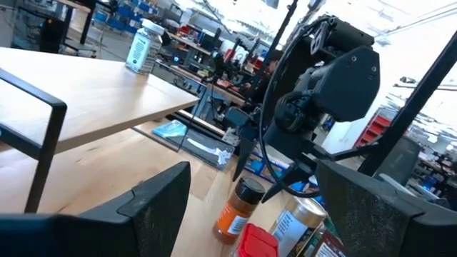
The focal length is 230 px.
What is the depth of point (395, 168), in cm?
204.3
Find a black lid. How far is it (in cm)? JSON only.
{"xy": [250, 189], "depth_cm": 34.8}
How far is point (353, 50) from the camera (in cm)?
23.5
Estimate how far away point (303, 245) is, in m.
0.369
